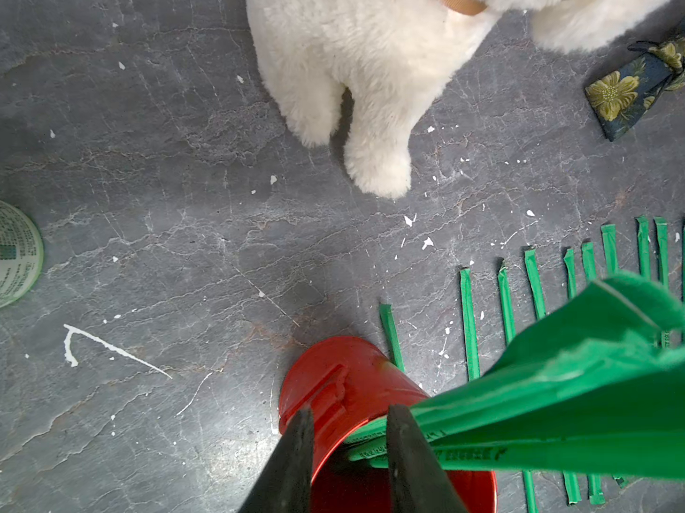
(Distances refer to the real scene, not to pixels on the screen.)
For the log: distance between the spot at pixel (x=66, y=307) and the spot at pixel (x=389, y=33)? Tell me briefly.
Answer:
Estimated: 23 centimetres.
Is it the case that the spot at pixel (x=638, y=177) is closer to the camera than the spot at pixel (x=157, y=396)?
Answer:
no
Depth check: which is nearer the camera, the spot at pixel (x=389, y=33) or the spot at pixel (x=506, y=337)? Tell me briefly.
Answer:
Looks like the spot at pixel (x=389, y=33).
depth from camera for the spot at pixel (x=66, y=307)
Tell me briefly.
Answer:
Roughly 20 centimetres.
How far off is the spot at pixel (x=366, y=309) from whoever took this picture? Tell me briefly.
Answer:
Around 25 centimetres.
